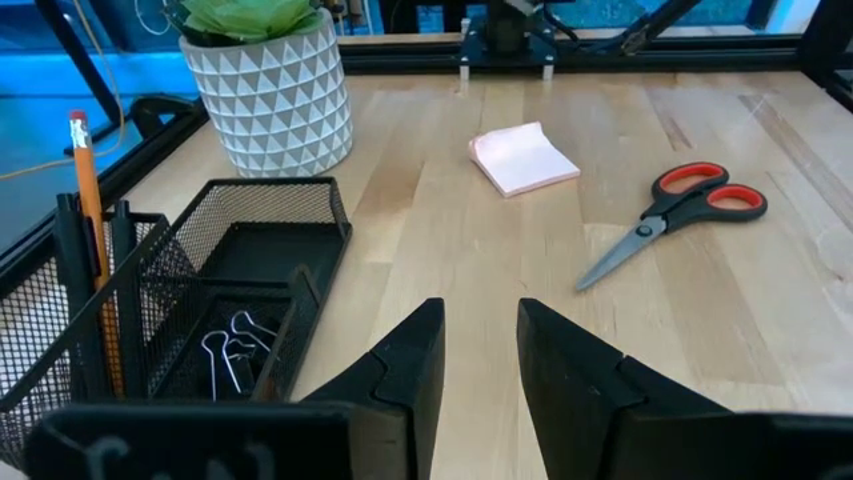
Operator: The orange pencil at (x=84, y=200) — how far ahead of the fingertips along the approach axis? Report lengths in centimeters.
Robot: 10.7 cm
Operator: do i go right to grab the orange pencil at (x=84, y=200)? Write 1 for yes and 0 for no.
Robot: 0
